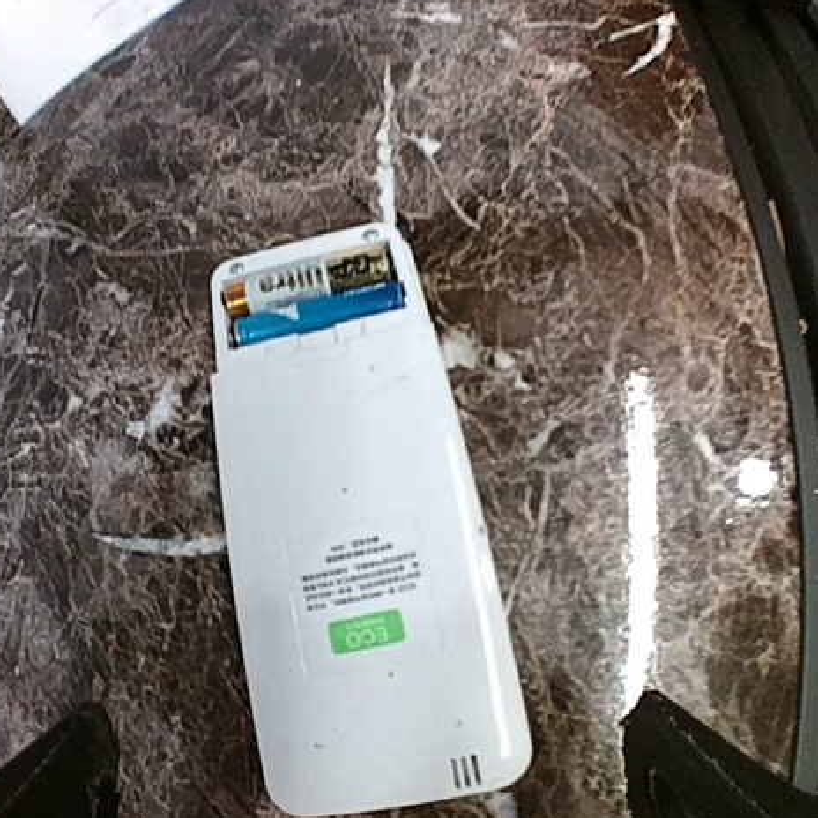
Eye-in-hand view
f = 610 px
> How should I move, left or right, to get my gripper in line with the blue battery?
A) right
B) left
B) left
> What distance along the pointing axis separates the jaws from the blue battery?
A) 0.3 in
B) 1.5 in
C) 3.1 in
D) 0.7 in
C) 3.1 in
